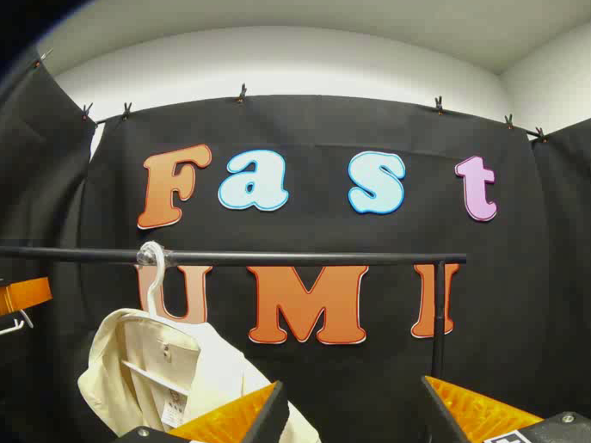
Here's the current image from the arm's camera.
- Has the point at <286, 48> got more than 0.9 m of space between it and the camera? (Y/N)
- Y
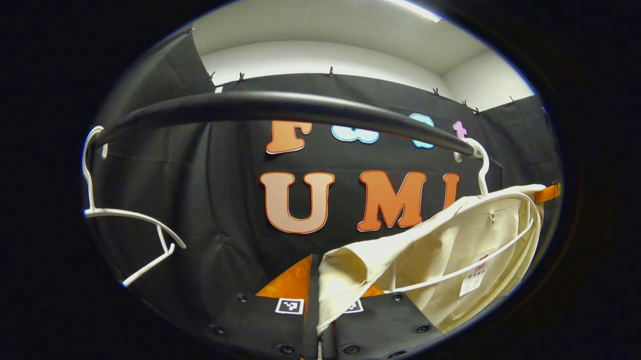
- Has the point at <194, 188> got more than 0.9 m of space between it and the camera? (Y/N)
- N
